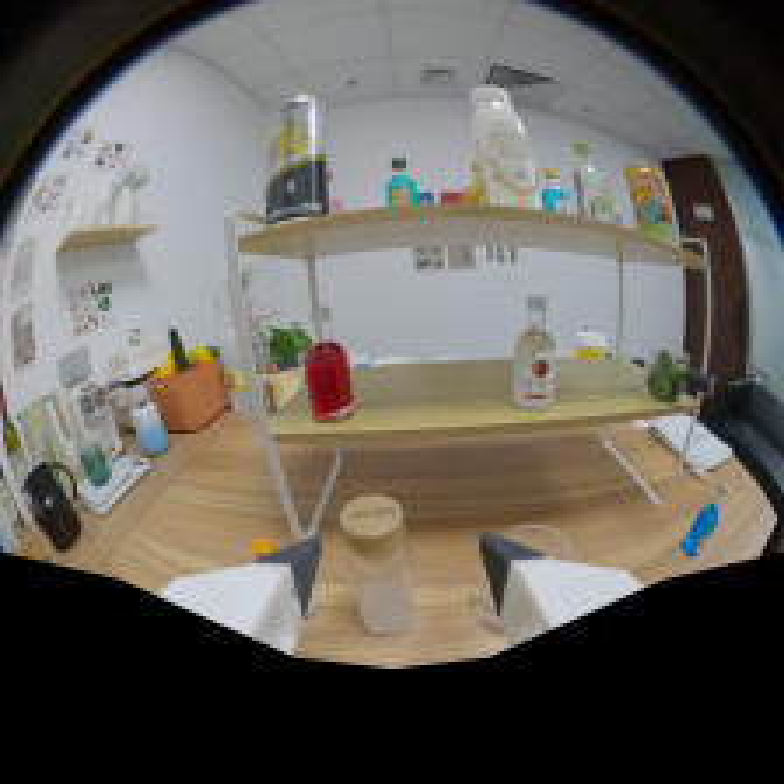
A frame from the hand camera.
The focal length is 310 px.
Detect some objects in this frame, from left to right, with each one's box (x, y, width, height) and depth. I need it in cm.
- orange storage basket: [147, 357, 81, 77]; 59.2 cm
- white bottle: [217, 284, 31, 129]; 69.7 cm
- two-tier wooden shelf: [224, 203, 486, 336]; 30.0 cm
- red glass bottle: [304, 308, 50, 116]; 25.2 cm
- clear glass bottle: [340, 494, 73, 140]; 16.3 cm
- clear glass bottle: [385, 158, 31, 48]; 28.3 cm
- clear glass bottle: [511, 298, 45, 112]; 23.8 cm
- clear glass bottle: [542, 168, 28, 46]; 26.6 cm
- clear glass bottle: [574, 144, 42, 80]; 17.7 cm

